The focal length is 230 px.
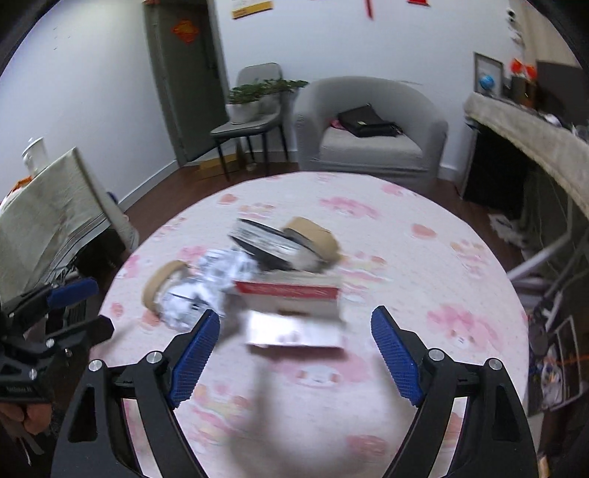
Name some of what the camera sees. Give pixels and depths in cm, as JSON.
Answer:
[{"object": "red box", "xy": [291, 294], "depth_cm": 15.7}]

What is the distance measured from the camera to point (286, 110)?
1.471m

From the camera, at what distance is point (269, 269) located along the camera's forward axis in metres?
0.193

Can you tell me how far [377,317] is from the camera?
0.105 meters

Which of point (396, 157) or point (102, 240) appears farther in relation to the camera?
point (396, 157)

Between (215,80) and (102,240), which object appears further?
(215,80)

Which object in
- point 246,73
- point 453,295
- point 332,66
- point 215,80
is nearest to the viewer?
point 453,295

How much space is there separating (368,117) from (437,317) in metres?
1.236

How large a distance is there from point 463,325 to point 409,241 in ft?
0.371

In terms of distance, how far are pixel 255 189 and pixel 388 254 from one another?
23.2 cm

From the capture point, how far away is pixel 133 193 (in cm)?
170.8

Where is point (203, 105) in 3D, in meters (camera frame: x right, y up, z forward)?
(-1.052, 1.560, 2.179)

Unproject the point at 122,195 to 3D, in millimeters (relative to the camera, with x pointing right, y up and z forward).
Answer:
(-1557, 413, 1609)

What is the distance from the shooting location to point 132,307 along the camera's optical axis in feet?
0.667

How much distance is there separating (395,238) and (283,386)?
0.190 metres

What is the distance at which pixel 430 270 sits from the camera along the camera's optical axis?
19.9cm

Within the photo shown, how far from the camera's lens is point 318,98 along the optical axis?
102.4cm

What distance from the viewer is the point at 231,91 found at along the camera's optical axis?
1131 mm
